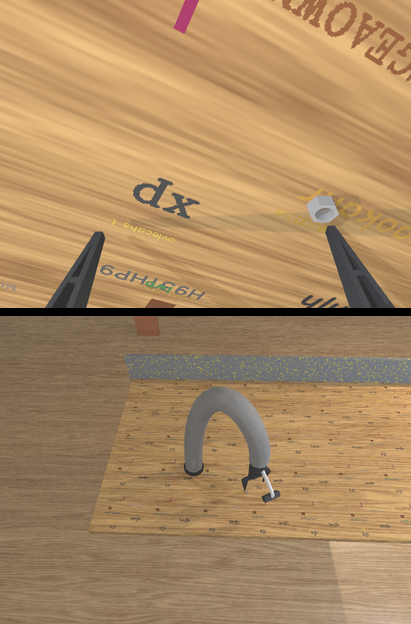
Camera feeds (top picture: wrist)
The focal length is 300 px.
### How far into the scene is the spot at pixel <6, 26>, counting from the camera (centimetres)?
8.0 cm

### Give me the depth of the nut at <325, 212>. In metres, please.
0.115 m

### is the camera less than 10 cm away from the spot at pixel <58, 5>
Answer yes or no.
Yes

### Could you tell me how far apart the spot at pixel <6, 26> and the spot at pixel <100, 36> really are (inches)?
1.0 in

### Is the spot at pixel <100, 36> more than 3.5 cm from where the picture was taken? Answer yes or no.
Yes

